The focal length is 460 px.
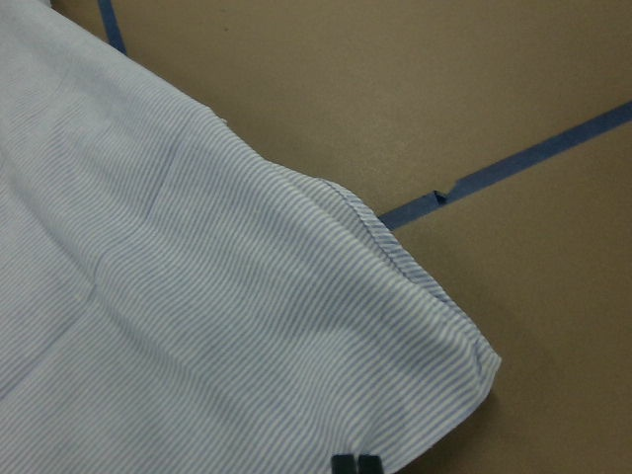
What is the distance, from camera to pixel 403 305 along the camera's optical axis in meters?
0.17

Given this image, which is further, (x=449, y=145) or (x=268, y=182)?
(x=449, y=145)

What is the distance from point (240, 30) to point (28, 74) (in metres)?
0.13

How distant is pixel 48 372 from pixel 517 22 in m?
0.31

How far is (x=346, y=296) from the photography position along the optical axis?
7.05 inches

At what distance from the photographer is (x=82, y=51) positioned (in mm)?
248

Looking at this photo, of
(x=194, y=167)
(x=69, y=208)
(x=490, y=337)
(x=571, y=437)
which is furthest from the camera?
(x=69, y=208)

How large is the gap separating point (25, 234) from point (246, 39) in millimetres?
179

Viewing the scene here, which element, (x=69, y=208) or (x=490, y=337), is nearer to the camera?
(x=490, y=337)

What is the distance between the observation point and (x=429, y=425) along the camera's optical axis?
0.539ft

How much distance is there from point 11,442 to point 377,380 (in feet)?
0.51

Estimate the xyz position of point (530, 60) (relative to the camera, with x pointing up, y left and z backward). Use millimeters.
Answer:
(97, -119, -254)

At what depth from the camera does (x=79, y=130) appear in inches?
9.30

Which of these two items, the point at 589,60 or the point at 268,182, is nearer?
the point at 268,182

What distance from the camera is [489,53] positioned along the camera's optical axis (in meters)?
0.26

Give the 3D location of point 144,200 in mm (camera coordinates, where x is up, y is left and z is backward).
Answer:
(16, 82, -217)

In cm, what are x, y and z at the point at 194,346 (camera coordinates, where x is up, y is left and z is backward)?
(-4.7, 5.2, -19.2)

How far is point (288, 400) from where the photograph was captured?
0.18 meters

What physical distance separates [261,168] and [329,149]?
59mm

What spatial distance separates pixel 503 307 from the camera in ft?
0.63

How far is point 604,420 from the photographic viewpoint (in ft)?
0.55

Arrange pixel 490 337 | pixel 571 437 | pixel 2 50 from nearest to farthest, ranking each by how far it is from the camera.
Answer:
pixel 571 437
pixel 490 337
pixel 2 50

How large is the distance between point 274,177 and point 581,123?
15.7 cm
